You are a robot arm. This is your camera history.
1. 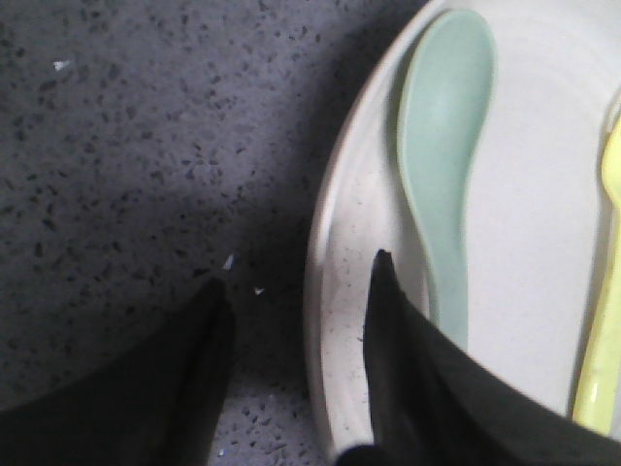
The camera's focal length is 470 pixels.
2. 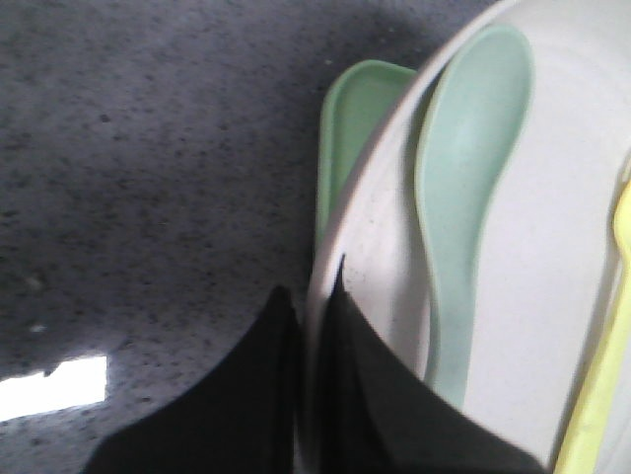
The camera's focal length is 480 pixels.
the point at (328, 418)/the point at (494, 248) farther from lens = The point at (494, 248).
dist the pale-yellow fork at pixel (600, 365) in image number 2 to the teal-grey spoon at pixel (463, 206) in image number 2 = 10 centimeters.
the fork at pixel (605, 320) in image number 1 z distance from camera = 21 centimeters.
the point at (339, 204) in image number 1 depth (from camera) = 15 centimeters.
